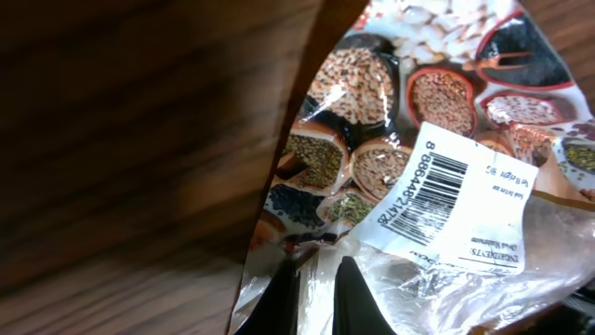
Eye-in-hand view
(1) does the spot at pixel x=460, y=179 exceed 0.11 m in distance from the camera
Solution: no
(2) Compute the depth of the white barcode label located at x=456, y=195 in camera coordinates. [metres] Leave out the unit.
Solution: 0.087
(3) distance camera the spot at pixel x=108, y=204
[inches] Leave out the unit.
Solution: 2.3
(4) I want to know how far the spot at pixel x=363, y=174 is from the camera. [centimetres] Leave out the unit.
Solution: 7.7
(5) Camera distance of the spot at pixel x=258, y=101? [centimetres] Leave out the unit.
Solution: 6.0
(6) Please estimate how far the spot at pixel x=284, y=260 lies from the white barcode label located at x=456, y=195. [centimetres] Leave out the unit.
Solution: 5.2
